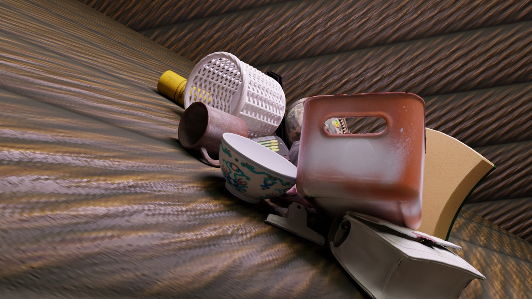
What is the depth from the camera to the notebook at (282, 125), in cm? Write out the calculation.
Edges: (275, 72), (285, 145)
Real size across the view ≈ 21.6 cm
Size in pixels = √((285 - 275)² + (145 - 72)²) = 74 px
Focal length ≈ 380 px
Depth = focal length · real size / size in pixels = 380 · 21.6 / 74 = 110.9 cm
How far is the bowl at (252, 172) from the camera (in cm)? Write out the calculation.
Edges: (219, 145), (295, 183)
Real size across the view ≈ 13.9 cm
Size in pixels = √((295 - 219)² + (183 - 145)²) = 85 px
Depth = focal length · real size / size in pixels = 380 · 13.9 / 85 = 62.1 cm
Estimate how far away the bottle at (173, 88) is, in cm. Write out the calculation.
Edges: (167, 70), (183, 106)
Real size across the view ≈ 11.2 cm
Size in pixels = √((183 - 167)² + (106 - 70)²) = 39 px
Depth = focal length · real size / size in pixels = 380 · 11.2 / 39 = 109.1 cm
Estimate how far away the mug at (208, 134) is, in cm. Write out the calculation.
Edges: (194, 102), (246, 137)
Real size across the view ≈ 11.9 cm
Size in pixels = √((246 - 194)² + (137 - 102)²) = 63 px
Depth = focal length · real size / size in pixels = 380 · 11.9 / 63 = 71.8 cm
